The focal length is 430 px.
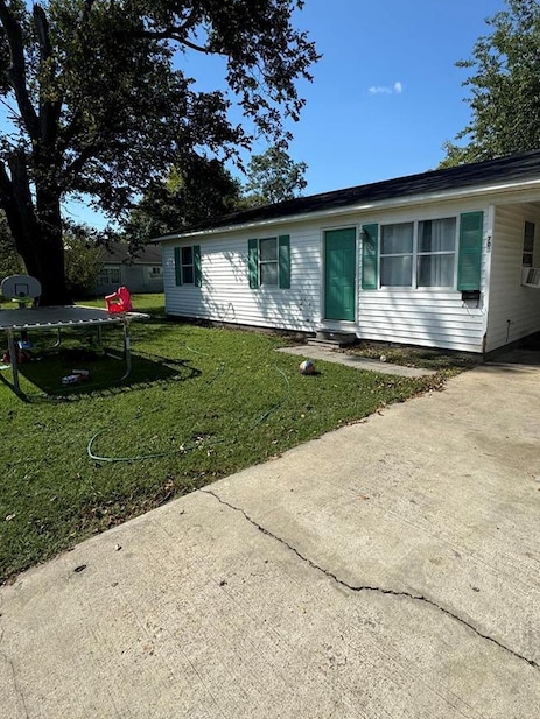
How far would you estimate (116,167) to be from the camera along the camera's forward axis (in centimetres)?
1408

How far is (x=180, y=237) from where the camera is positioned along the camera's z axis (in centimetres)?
1260

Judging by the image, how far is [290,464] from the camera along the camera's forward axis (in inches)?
147

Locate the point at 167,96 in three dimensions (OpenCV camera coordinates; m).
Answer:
(-3.10, -8.01, 12.71)

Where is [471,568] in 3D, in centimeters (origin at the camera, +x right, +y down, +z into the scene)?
(107, 110, 237)

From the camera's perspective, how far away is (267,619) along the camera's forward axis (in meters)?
2.10

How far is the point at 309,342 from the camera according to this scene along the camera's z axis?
368 inches

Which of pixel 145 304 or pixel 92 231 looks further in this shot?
pixel 145 304

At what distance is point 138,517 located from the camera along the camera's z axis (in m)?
3.04

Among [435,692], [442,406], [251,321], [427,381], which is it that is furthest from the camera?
[251,321]

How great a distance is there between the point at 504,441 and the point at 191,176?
14281mm

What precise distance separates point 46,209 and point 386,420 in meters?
13.8

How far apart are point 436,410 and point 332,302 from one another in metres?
4.76

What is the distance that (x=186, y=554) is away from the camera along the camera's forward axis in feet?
8.56

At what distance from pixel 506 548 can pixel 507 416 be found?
2480mm

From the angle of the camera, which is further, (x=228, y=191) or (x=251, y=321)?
(x=228, y=191)

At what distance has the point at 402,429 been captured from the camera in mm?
4365

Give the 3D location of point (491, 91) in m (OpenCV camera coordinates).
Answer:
(8.71, -10.57, 16.19)

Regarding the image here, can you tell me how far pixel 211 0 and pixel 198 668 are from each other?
1468cm

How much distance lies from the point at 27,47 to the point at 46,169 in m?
5.31

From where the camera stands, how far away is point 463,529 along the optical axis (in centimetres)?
270

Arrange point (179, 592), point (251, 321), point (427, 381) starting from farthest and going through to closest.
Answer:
point (251, 321), point (427, 381), point (179, 592)
